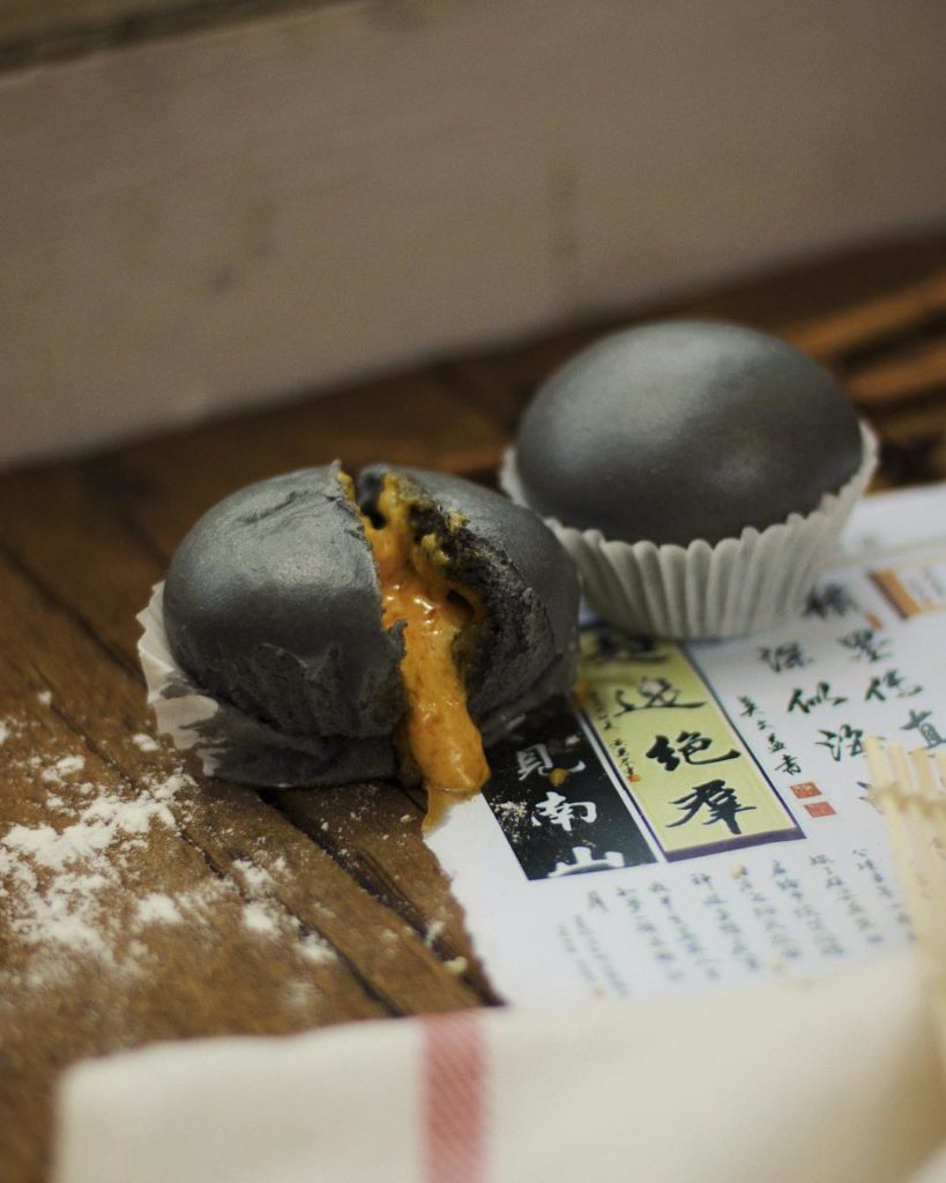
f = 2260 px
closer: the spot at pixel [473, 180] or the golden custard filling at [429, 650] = The golden custard filling at [429, 650].
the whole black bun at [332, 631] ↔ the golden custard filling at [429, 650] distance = 1.8 centimeters.
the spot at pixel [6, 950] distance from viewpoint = 33.0 centimeters.
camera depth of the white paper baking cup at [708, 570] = 37.2 centimeters.
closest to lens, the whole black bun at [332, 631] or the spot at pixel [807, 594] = The whole black bun at [332, 631].
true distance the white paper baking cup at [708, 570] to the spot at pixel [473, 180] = 13.5 centimeters.
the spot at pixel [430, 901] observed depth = 33.7 centimeters.
